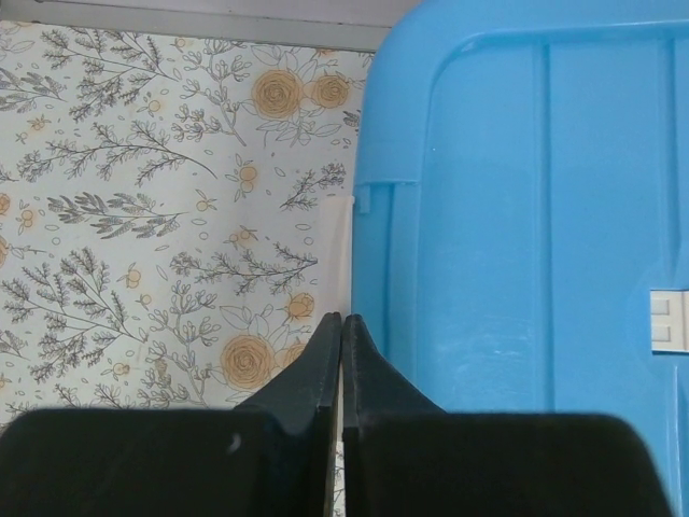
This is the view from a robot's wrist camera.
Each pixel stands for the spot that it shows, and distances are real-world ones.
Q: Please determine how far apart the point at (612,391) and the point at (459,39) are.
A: 13.5 cm.
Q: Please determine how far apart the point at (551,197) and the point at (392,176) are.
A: 5.9 cm.
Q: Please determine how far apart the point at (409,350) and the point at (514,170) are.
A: 7.4 cm.
